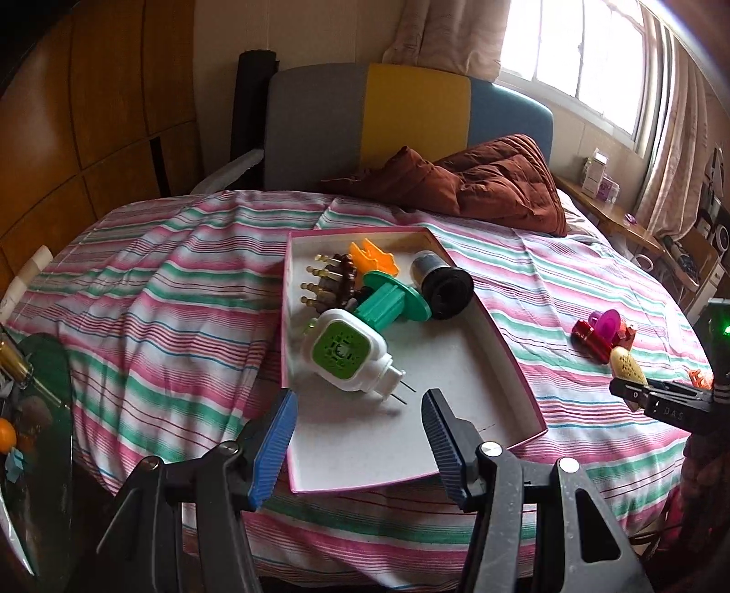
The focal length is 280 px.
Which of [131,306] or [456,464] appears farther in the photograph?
[131,306]

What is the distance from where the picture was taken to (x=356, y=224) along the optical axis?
41.7 cm

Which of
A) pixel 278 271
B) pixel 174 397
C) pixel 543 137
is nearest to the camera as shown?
pixel 174 397

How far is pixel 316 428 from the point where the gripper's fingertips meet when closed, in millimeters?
87

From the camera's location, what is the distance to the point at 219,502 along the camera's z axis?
52 millimetres

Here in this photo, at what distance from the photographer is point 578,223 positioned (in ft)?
1.80

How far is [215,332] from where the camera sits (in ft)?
0.85

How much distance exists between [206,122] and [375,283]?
4.723 ft

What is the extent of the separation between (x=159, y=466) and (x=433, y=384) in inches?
8.18

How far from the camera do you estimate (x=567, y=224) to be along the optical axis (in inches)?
21.58

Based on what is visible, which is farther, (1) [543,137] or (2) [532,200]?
(1) [543,137]

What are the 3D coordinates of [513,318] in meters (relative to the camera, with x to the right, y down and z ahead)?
(0.184, -0.001, 0.298)

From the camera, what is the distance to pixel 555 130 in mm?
878

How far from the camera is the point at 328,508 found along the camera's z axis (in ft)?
0.51

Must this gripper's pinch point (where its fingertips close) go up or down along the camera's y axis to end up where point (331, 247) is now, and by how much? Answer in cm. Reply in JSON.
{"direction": "up", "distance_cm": 12.7}

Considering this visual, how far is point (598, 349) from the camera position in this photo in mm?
255

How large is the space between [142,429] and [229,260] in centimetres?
24.1

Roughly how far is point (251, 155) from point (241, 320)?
0.86 m

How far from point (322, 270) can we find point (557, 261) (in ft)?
1.43

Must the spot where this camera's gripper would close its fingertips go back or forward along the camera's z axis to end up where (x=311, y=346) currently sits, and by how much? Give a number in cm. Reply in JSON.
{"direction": "forward", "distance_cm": 7.0}

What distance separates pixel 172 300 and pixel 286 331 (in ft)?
0.59

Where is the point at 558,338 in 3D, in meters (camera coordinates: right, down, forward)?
(0.242, 0.024, 0.277)

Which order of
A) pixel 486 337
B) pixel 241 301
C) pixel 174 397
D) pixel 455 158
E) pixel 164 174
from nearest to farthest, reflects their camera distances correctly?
pixel 174 397
pixel 486 337
pixel 241 301
pixel 455 158
pixel 164 174

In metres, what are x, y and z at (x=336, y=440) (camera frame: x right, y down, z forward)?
(-0.016, 0.089, 0.191)

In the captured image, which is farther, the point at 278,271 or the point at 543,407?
the point at 278,271

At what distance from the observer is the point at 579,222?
21.74 inches

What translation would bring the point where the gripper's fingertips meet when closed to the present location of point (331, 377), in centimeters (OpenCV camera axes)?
(-2.0, 0.7, 6.8)
